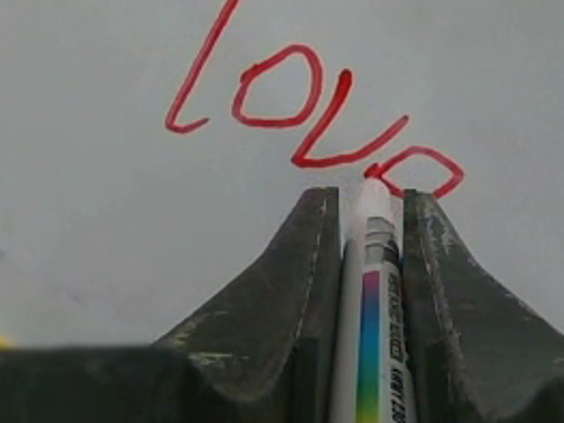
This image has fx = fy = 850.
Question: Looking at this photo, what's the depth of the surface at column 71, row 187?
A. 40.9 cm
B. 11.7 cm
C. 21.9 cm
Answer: C

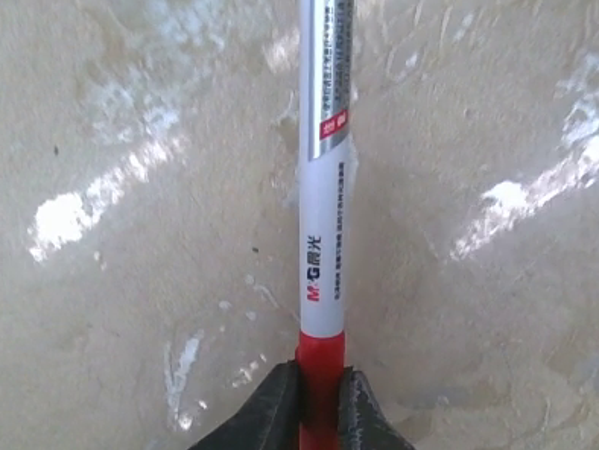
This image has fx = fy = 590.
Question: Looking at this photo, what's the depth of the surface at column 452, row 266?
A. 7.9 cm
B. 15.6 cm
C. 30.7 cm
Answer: B

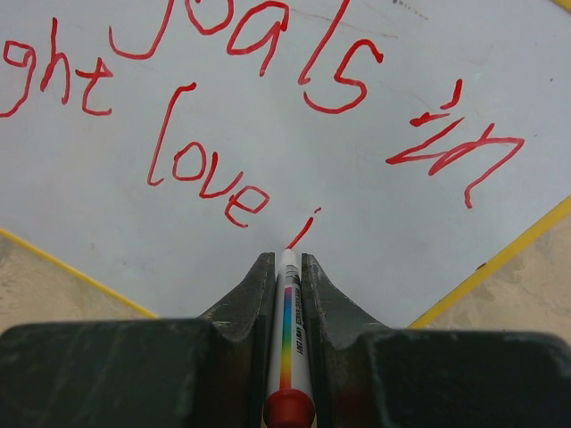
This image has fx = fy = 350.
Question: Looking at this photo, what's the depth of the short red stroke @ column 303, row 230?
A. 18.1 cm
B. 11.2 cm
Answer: A

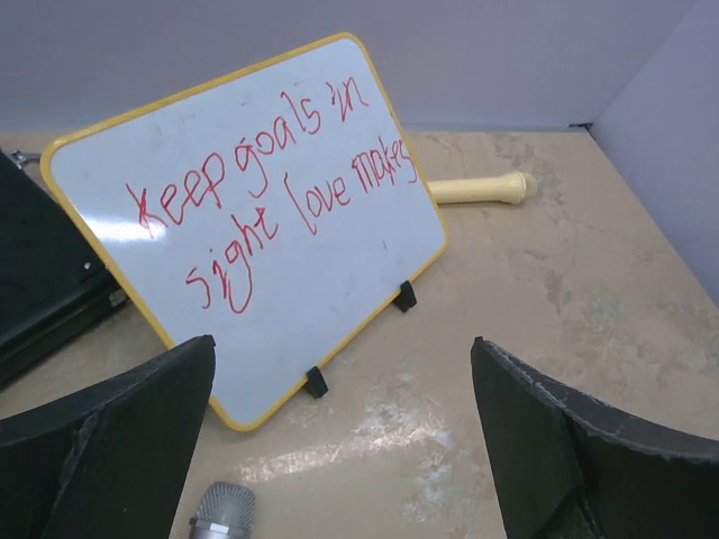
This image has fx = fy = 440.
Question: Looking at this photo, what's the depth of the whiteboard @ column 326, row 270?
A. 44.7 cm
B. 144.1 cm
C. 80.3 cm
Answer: A

